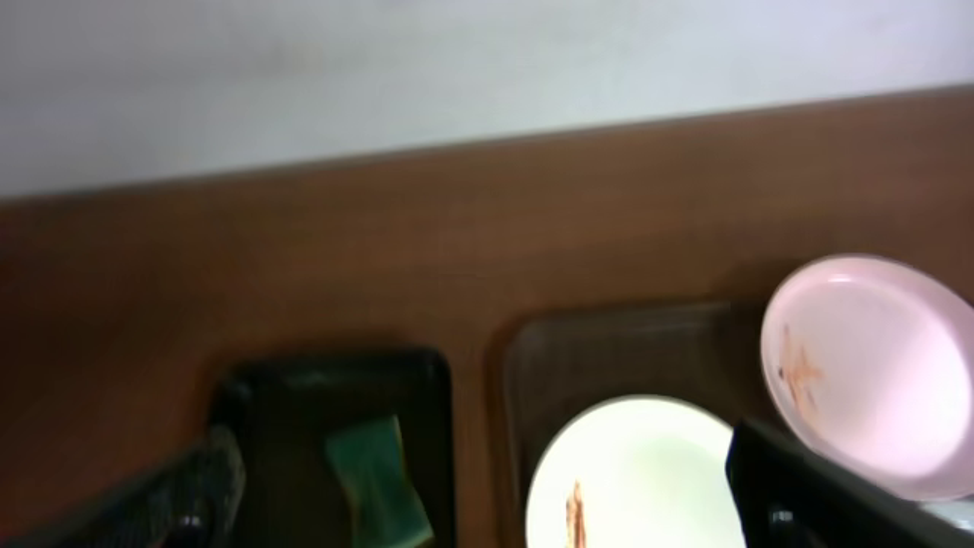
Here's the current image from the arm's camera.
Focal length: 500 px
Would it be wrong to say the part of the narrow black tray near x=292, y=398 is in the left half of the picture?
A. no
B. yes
A

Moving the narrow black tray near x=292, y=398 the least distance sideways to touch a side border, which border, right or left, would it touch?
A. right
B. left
B

